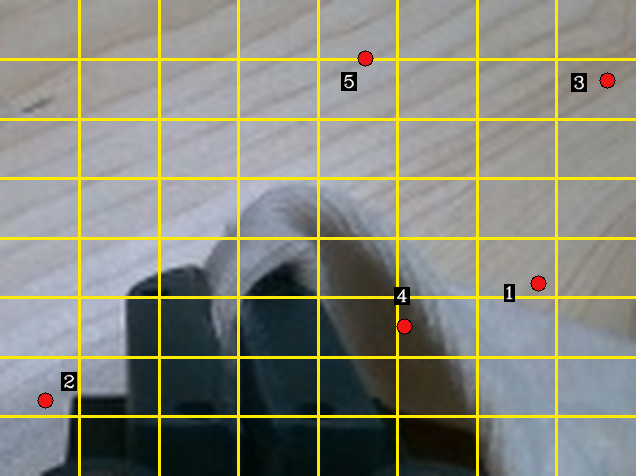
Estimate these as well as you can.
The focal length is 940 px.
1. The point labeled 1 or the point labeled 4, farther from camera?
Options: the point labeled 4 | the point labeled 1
the point labeled 1
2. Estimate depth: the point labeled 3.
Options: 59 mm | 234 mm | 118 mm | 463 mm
234 mm
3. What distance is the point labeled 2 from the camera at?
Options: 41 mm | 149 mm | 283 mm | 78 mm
149 mm
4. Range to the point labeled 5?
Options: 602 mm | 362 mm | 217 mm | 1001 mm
217 mm
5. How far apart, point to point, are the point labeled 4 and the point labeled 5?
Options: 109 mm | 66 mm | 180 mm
109 mm
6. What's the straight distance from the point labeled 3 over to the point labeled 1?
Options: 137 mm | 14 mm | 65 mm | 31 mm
65 mm
